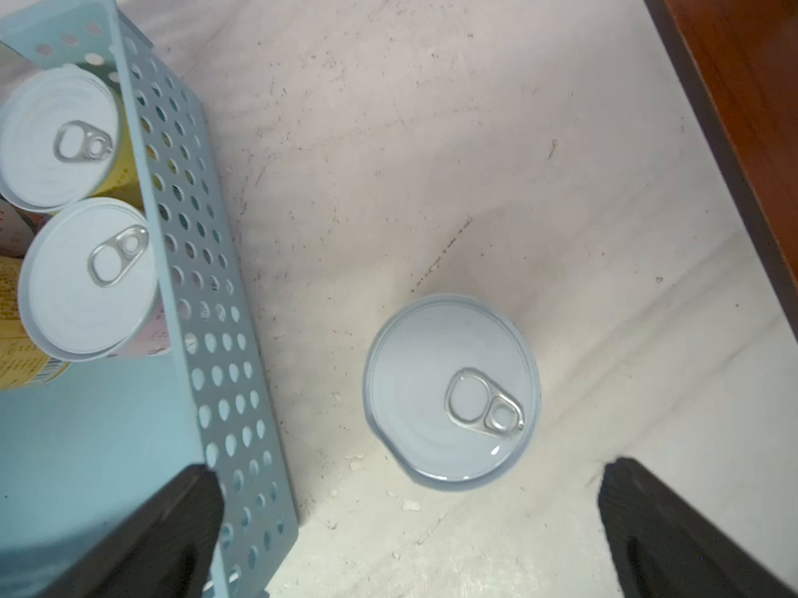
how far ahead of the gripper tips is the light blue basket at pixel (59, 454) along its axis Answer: 11 cm ahead.
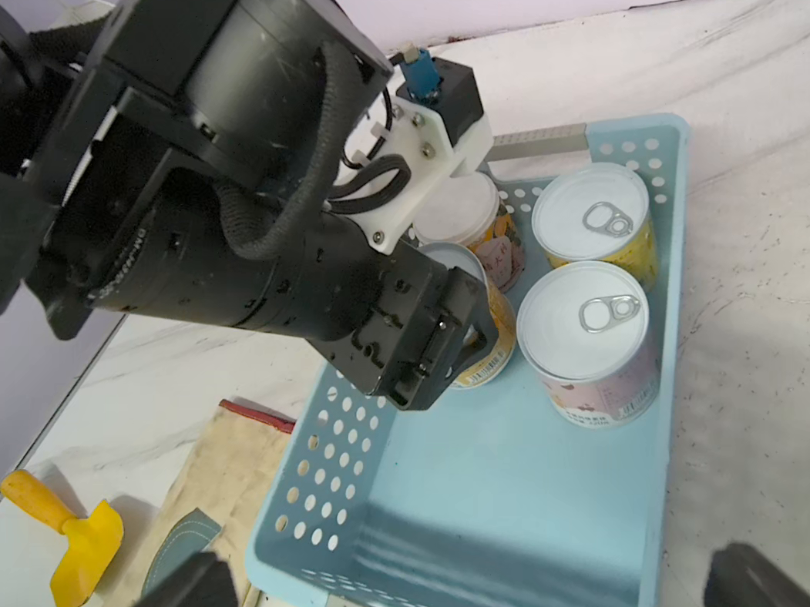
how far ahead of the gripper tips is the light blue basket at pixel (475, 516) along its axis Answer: 17 cm ahead.
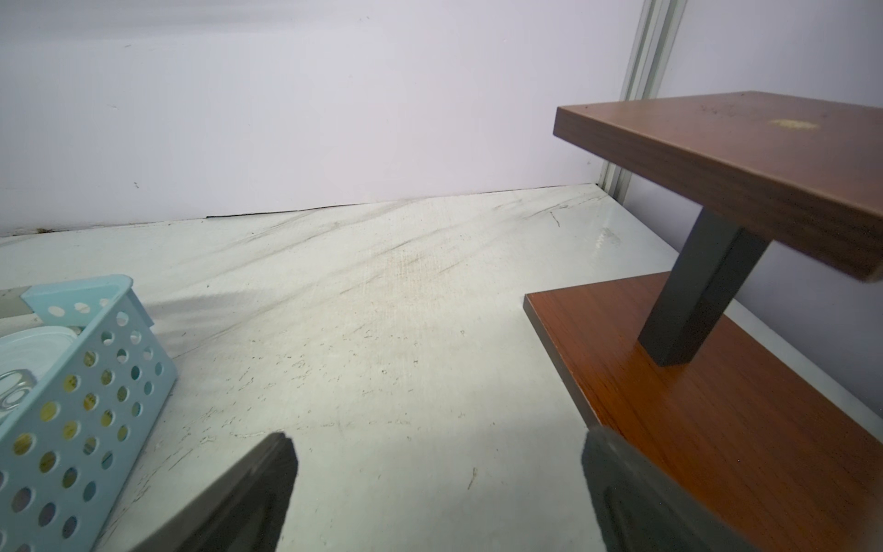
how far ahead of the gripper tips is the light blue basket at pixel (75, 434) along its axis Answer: 4 cm ahead.
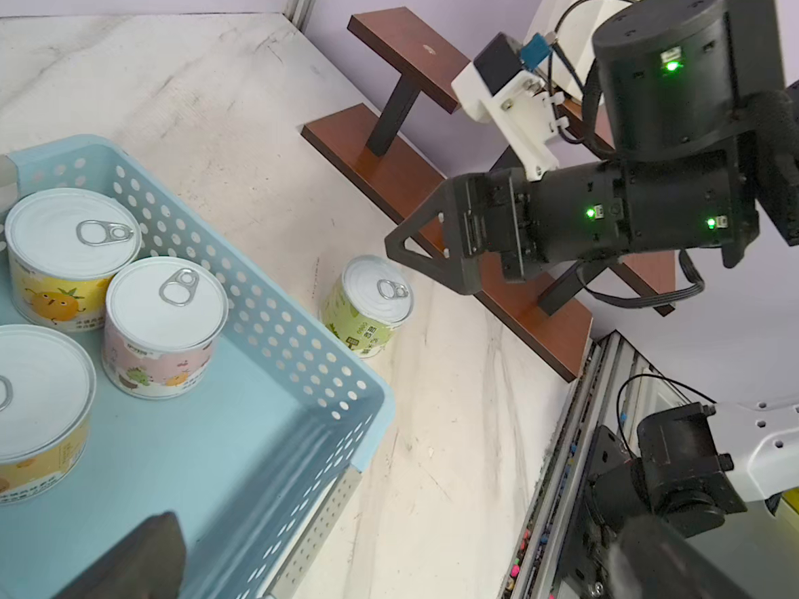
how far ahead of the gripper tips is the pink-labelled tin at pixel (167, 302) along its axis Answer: 21 cm ahead.
